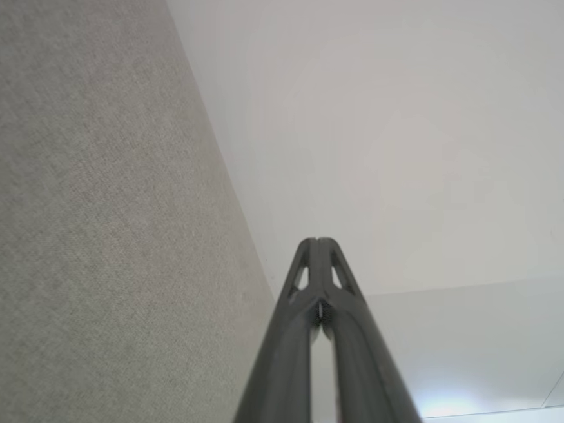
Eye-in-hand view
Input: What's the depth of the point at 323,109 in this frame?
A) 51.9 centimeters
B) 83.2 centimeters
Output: A) 51.9 centimeters
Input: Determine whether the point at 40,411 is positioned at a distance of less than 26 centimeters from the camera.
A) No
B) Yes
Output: B) Yes
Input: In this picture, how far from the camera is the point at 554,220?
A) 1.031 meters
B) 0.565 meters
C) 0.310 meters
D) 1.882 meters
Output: B) 0.565 meters
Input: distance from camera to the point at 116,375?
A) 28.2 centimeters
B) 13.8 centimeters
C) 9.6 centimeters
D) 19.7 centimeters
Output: D) 19.7 centimeters
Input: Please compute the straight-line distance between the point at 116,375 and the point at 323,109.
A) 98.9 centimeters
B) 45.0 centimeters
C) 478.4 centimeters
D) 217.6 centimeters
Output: B) 45.0 centimeters
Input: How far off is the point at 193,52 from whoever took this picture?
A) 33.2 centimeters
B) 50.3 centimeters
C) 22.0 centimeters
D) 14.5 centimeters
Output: B) 50.3 centimeters
